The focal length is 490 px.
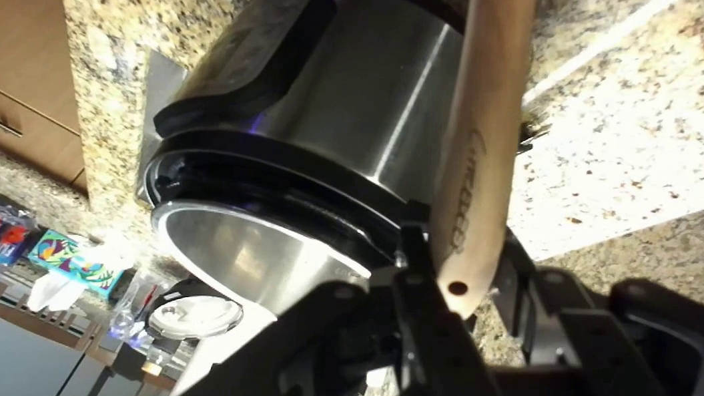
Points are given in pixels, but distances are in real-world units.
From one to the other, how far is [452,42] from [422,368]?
27.4 centimetres

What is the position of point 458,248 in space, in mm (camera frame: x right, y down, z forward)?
(32, 15, 145)

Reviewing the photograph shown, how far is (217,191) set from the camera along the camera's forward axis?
279 mm

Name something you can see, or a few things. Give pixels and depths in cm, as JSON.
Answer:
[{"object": "cooker", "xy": [368, 99], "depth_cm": 28.1}]

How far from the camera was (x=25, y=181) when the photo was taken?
115.1 cm

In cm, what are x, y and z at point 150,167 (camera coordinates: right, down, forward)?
(-12.7, -1.9, 31.5)

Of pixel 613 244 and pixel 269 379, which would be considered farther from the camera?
pixel 613 244

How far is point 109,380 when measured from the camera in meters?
4.412

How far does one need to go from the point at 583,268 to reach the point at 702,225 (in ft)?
0.415

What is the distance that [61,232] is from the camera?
4.546ft

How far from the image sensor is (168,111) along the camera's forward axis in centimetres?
30.0

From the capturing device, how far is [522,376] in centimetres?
9.2

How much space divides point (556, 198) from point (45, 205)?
1.219m

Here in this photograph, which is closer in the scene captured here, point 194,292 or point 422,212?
point 422,212

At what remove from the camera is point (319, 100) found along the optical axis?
275mm

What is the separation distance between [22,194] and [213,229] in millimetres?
1114

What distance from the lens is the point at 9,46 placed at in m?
1.211

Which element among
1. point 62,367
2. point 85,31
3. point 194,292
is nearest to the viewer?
point 85,31
